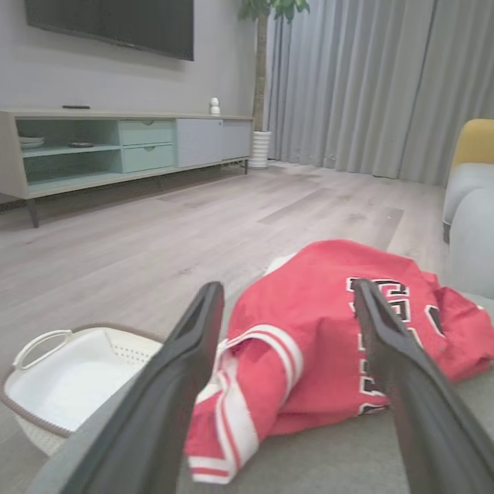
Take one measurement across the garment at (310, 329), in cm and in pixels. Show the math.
Physical size ~ 14.8 cm
Edges: (283, 265), (349, 416)
Apparent size = sqrt((349 - 283)**2 + (416 - 265)**2) = 165 px
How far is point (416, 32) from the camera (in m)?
3.199
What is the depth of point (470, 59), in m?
3.111
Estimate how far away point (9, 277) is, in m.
1.126
